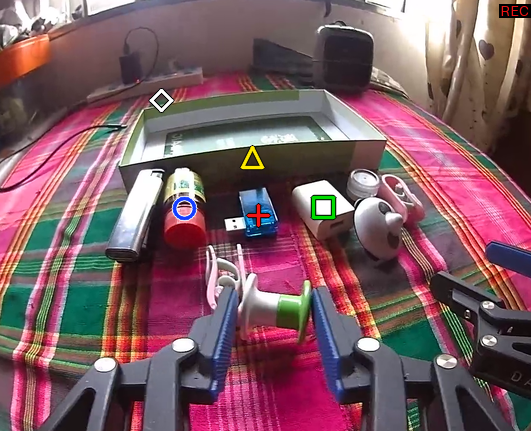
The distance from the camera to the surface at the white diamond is 16.3 inches.
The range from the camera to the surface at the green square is 7.0 inches.
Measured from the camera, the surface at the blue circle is 6.4 inches away.
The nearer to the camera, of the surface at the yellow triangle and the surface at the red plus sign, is the surface at the red plus sign.
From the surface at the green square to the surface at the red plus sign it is 1.7 inches.
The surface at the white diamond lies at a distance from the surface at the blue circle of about 13.7 inches.
